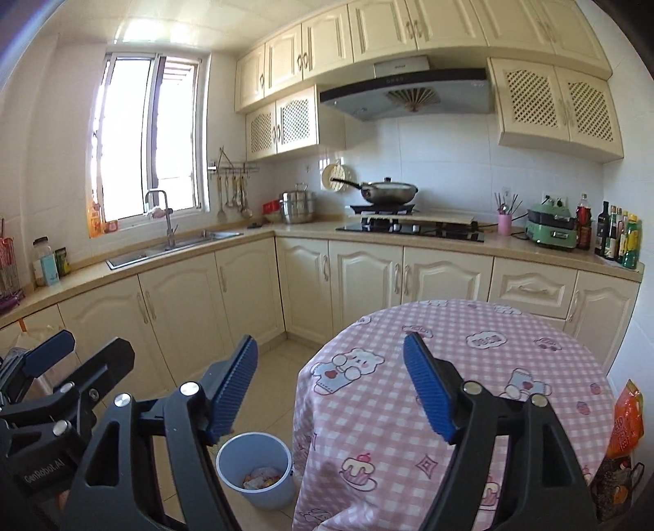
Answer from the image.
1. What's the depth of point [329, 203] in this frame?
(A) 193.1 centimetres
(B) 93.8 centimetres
A
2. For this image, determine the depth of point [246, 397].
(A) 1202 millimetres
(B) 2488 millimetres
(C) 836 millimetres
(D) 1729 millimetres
A
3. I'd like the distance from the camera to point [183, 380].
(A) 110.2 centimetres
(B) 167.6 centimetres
A
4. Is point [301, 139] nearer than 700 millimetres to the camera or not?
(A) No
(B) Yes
A
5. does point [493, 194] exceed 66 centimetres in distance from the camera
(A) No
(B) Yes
B
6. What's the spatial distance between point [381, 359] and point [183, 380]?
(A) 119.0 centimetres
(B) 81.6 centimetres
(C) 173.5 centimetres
A
